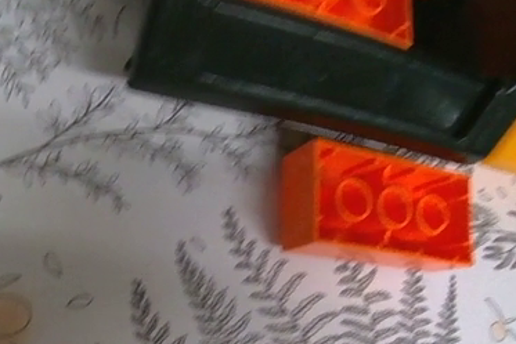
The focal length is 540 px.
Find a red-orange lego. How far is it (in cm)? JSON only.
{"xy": [356, 203], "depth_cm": 16.6}
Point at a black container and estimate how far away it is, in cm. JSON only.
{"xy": [446, 97], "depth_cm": 15.7}
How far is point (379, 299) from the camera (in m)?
0.188
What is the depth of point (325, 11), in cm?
16.8
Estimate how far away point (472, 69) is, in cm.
17.1
